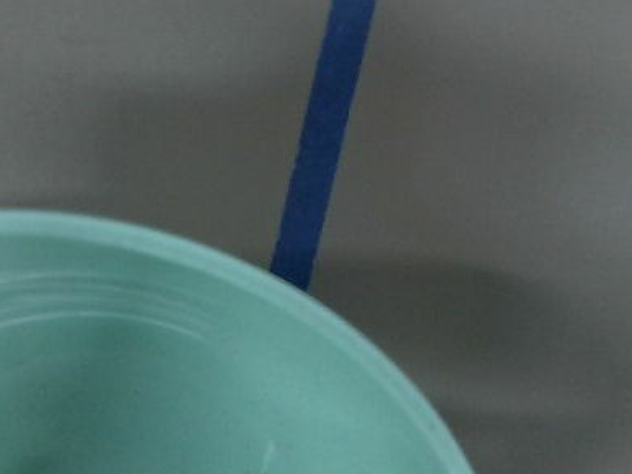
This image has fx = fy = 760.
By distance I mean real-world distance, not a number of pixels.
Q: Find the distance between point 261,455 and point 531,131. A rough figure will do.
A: 101 mm
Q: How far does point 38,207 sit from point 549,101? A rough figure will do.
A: 120 mm
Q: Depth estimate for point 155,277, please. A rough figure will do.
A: 171 mm
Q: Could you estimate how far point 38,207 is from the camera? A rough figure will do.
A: 172 mm
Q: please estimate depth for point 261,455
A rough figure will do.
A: 180 mm
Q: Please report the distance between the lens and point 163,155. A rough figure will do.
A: 174 mm
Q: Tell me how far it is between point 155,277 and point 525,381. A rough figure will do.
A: 94 mm
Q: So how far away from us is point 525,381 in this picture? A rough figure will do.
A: 187 mm
